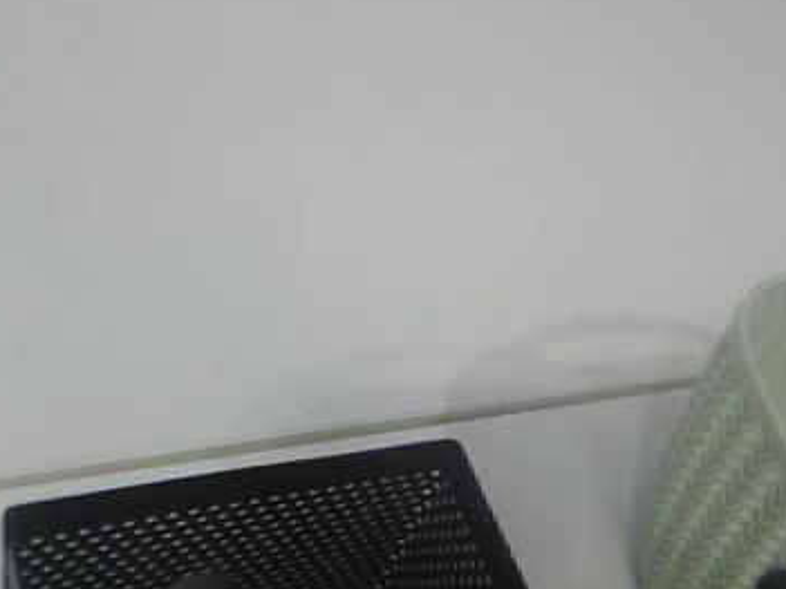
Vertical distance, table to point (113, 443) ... 0 cm.
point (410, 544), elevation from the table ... 8 cm.
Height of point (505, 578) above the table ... 10 cm.
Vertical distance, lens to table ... 24 cm.
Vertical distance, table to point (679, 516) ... 4 cm.
